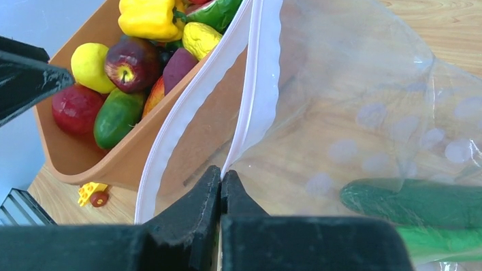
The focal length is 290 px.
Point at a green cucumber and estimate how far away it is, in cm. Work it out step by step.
Pixel: (121, 109)
Endpoints: (100, 147), (131, 94)
Apparent span = √((131 − 100)² + (147 − 94)²) = 61 px
Actual span ≈ 8.5 cm
Depth = focal length × actual span / apparent span = 290 × 8.5 / 61 = 40.4 cm
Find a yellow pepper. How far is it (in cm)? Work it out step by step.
Pixel: (151, 7)
Endpoints: (119, 9), (184, 14)
Apparent span = √((184 − 119)² + (14 − 9)²) = 65 px
Actual span ≈ 9.0 cm
Depth = focal length × actual span / apparent span = 290 × 9.0 / 65 = 40.2 cm
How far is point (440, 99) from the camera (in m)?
0.327
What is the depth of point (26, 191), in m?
0.666
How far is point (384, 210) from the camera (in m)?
0.299
